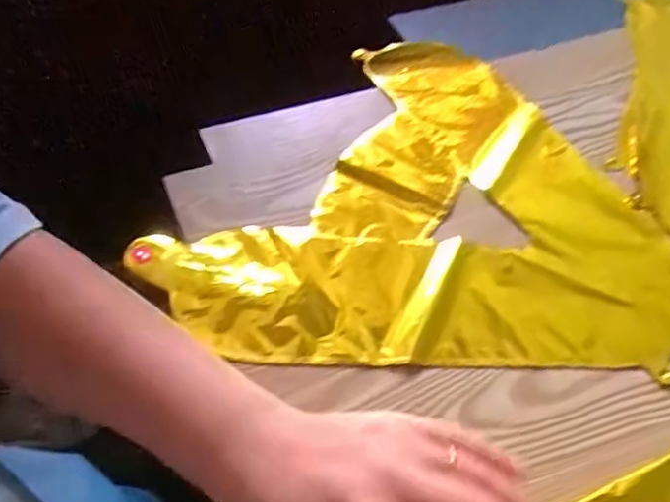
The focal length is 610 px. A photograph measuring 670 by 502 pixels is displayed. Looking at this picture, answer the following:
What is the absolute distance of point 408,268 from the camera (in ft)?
1.487

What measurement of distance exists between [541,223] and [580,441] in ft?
0.569

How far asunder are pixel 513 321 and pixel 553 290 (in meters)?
0.047

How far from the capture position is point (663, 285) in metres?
0.471

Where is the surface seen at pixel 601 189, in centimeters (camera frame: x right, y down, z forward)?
(22.0, -5.1, 52.2)

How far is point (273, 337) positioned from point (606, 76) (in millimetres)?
430

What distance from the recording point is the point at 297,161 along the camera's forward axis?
0.501 meters

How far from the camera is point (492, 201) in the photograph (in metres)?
0.498

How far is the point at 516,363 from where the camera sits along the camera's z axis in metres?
0.420

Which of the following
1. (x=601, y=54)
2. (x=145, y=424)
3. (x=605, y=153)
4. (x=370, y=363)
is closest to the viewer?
(x=145, y=424)

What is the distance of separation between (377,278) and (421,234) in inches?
2.20

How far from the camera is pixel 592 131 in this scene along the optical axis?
1.873 ft

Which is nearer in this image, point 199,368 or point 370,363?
point 199,368

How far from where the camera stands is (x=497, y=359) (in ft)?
1.376

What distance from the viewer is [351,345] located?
0.410m

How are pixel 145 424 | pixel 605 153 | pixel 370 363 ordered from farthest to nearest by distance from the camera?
pixel 605 153, pixel 370 363, pixel 145 424

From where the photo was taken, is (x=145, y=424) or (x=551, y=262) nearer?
(x=145, y=424)

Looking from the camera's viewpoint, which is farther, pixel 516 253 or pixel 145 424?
pixel 516 253

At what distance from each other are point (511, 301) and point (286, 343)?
16.8 centimetres

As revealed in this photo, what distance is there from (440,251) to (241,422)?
24.0 cm

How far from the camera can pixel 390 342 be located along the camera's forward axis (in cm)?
41.3

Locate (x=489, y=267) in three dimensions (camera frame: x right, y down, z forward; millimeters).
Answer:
(115, 13, 465)

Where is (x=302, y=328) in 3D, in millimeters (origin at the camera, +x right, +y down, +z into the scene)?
(-22, 52, 409)
